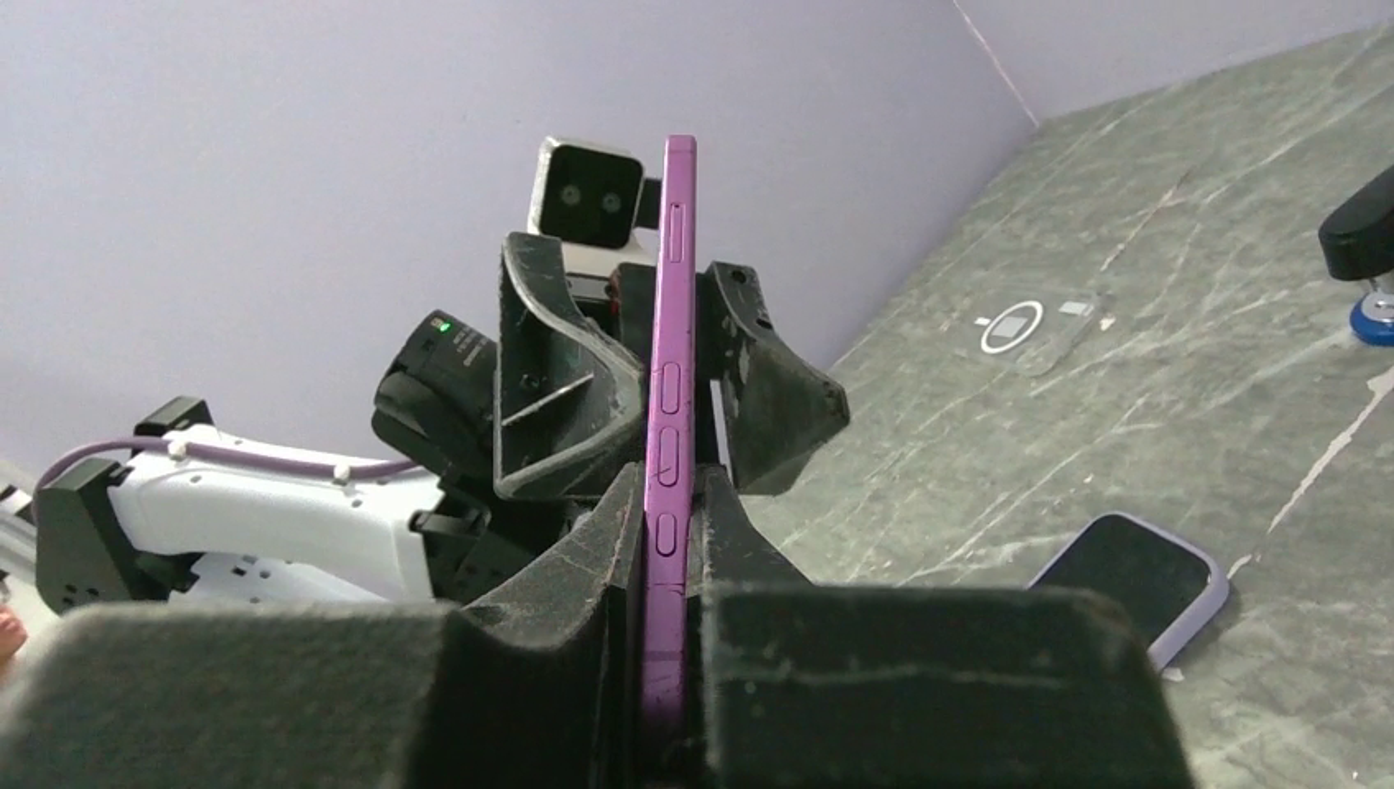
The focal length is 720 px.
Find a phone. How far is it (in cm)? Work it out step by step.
Position in the image: (1125, 559)
Edge pixels: (1072, 540), (1203, 625)
Apparent size = sqrt((1203 - 1072)^2 + (625 - 540)^2) = 156 px
Actual size ≈ 7.3 cm
Depth = focal length * actual size / apparent size = 720 * 7.3 / 156 = 33.7 cm
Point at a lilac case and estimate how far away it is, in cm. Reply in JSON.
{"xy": [1207, 604], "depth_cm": 29.8}
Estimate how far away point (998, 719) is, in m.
0.030
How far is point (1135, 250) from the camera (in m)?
0.513
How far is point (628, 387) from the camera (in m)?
0.192
